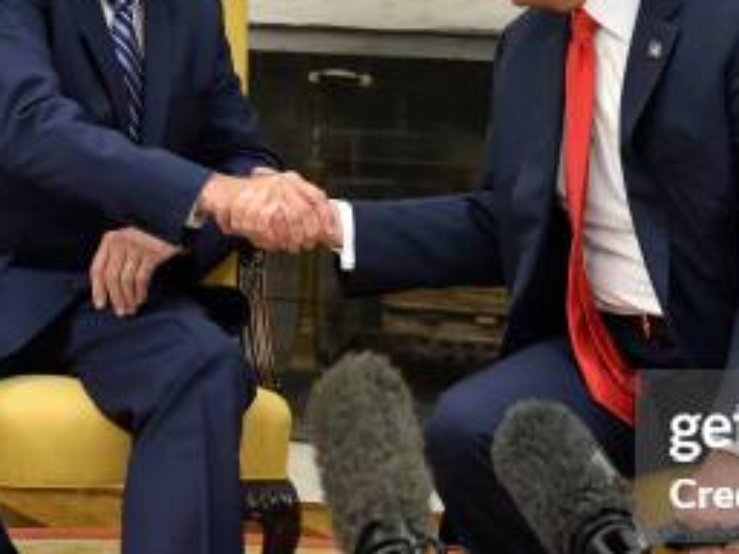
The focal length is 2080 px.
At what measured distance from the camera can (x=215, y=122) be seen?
321 centimetres

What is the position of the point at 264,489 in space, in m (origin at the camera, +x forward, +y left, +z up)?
(2.99, 0.15, -0.30)

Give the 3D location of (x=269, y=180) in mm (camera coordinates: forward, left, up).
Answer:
(2816, 134, 131)

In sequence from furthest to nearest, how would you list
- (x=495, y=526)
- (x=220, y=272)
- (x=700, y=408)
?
(x=220, y=272) > (x=495, y=526) > (x=700, y=408)

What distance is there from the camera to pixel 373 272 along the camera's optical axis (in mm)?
2677

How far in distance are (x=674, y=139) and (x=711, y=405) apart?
1.17 meters

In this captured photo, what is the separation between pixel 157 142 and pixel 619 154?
2.67 ft

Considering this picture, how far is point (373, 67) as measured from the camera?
4.75 meters

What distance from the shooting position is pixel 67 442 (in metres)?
2.86

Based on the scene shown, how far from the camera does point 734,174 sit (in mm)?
2563

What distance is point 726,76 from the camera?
255 centimetres

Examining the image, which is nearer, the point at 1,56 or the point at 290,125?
the point at 1,56

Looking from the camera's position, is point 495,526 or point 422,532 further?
point 495,526

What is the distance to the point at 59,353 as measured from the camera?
3017mm

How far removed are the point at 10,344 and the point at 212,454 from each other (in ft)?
1.17

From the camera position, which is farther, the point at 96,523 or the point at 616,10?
the point at 96,523

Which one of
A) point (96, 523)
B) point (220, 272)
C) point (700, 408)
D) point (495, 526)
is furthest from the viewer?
point (96, 523)

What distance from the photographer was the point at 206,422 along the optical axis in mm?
2811

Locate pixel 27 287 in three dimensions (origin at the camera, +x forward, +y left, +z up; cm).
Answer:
(302, 49, -1)

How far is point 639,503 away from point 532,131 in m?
1.59

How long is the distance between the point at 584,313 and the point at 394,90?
2.20 metres

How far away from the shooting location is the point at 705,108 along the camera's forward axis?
254 cm

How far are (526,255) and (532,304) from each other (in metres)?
0.08
